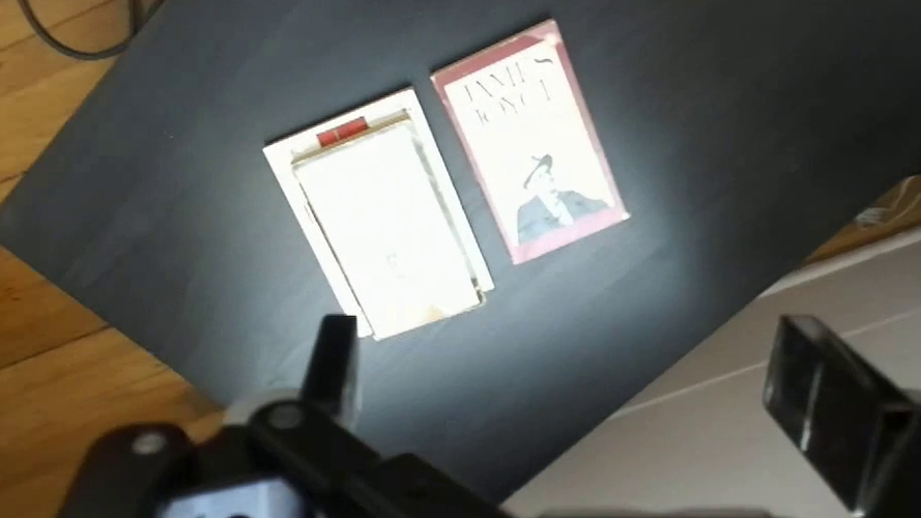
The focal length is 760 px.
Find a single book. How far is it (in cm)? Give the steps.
Pixel: (526, 140)
Edges: (492, 47), (574, 240)
Apparent size = sqrt((574 - 492)^2 + (240 - 47)^2) = 210 px
True size ≈ 18.4 cm
Distance = focal length * true size / apparent size = 760 * 18.4 / 210 = 66.6 cm
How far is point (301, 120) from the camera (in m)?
0.63
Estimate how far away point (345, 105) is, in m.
0.62
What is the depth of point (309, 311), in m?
0.70
